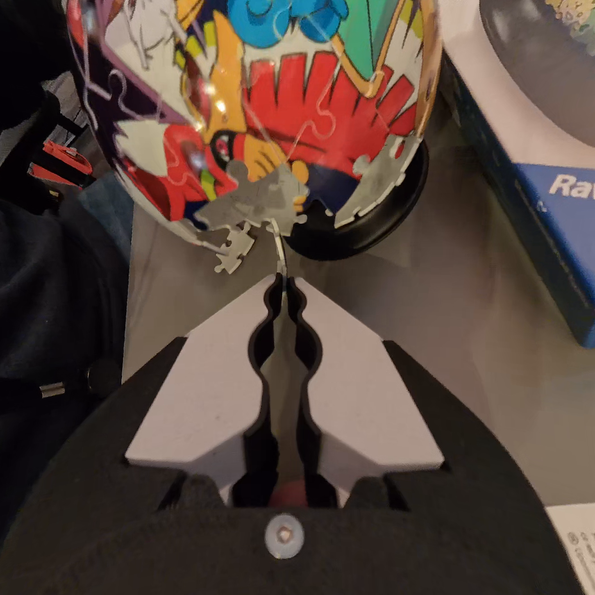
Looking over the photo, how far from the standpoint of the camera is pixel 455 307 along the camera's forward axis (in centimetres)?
14.3

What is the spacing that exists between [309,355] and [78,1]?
0.361ft

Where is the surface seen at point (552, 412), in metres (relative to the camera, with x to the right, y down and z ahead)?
(0.087, 0.039, 0.115)

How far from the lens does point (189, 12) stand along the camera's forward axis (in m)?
0.073

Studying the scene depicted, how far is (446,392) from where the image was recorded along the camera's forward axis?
0.263ft

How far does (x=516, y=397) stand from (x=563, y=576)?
83mm

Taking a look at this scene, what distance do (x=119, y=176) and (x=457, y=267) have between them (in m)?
0.137

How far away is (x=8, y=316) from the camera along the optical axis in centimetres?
22.9

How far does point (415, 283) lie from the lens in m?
0.155

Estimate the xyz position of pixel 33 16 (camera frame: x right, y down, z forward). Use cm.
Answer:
(-21.5, -22.8, 26.8)

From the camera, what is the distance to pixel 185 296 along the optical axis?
0.811 ft

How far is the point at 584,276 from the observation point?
84 millimetres

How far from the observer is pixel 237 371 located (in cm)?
8.3

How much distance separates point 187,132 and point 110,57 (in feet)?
0.082

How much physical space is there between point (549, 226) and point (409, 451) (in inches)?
2.85

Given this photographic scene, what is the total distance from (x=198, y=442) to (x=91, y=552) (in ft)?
0.077

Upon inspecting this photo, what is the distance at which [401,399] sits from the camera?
77 millimetres

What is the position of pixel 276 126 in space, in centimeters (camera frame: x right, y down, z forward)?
(-0.5, -4.2, 8.2)
